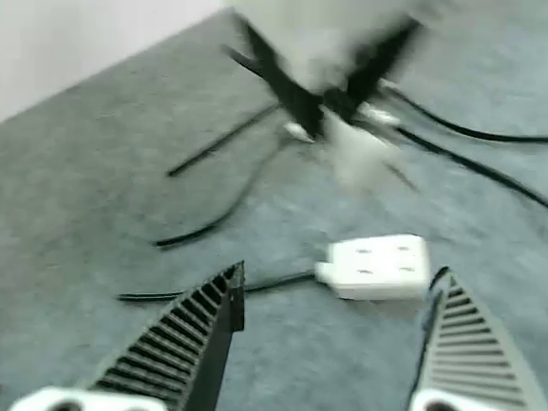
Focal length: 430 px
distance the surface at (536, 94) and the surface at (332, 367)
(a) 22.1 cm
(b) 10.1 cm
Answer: (a) 22.1 cm
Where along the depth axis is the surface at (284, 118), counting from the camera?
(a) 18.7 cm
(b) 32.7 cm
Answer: (b) 32.7 cm
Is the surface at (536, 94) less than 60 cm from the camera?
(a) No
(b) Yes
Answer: (b) Yes
